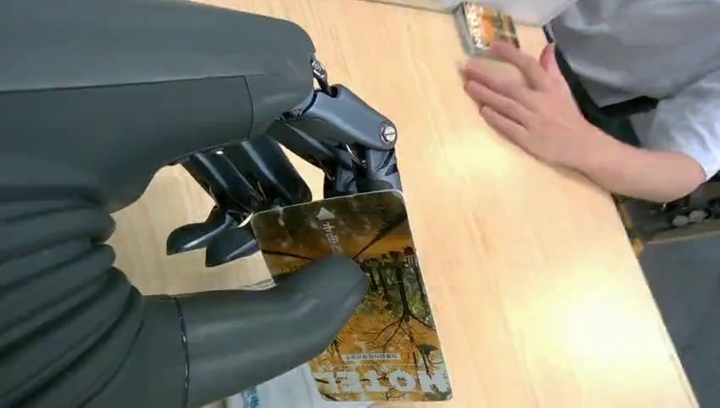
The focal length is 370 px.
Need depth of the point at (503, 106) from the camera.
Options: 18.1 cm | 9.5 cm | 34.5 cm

34.5 cm

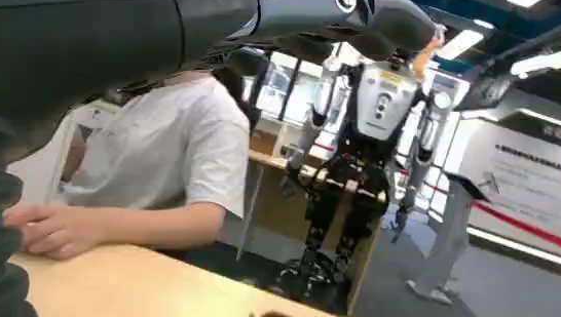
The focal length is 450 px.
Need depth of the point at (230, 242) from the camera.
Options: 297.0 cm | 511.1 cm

297.0 cm

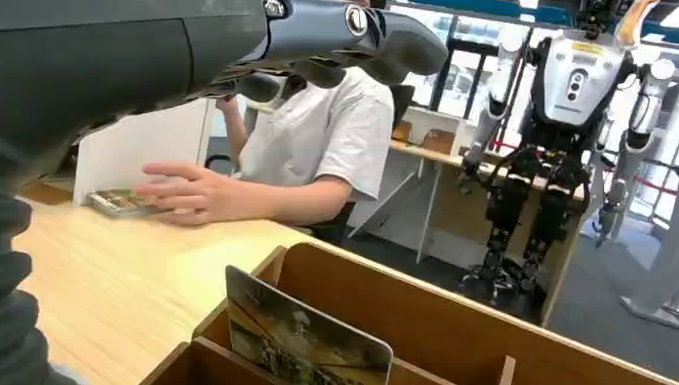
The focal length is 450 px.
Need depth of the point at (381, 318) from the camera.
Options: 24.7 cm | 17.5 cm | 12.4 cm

17.5 cm

